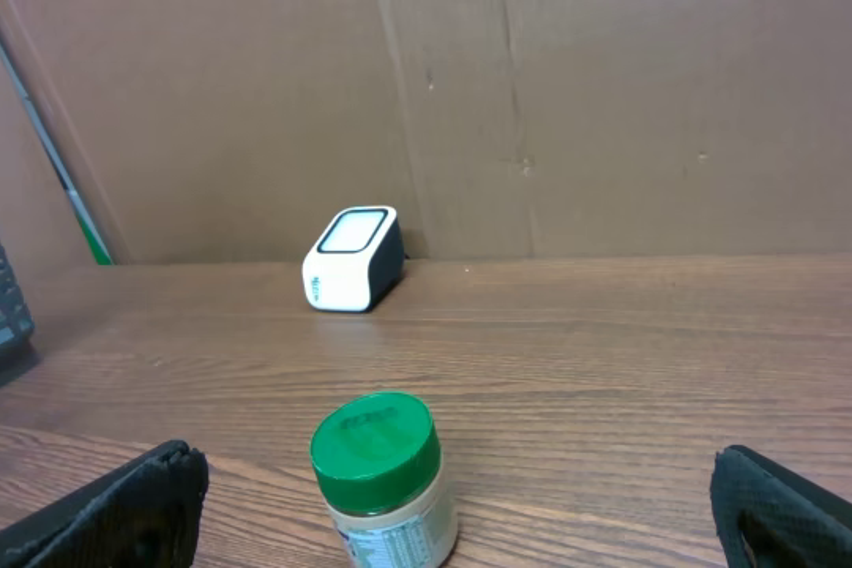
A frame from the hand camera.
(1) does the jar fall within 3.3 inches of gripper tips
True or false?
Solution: false
